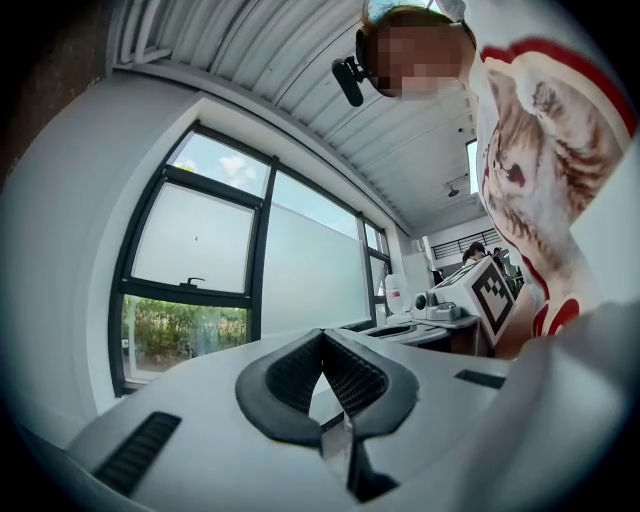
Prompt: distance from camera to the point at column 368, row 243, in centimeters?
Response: 263.9

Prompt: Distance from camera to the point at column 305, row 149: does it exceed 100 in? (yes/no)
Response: no

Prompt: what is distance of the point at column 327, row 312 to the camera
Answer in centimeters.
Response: 158.5

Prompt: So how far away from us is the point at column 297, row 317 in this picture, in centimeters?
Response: 131.7

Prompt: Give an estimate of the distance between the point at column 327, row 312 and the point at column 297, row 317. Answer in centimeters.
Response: 39.5

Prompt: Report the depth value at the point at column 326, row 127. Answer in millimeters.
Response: 1520

